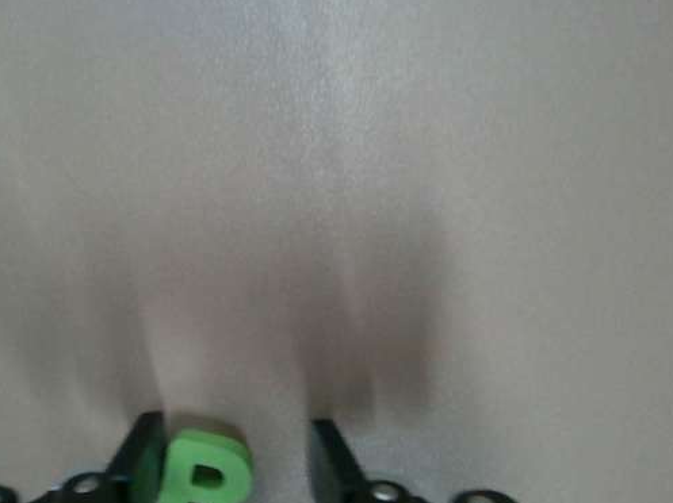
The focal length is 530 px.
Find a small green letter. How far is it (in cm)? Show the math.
Location: (209, 468)
Opposite edges: (163, 481), (246, 497)
Apparent size = √((246 - 163)² + (497 - 481)²) = 85 px
Real size ≈ 2.3 cm
Distance = focal length · real size / apparent size = 530 · 2.3 / 85 = 14.3 cm
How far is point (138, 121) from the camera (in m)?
0.14
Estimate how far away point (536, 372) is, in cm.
14.7
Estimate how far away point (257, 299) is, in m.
0.15
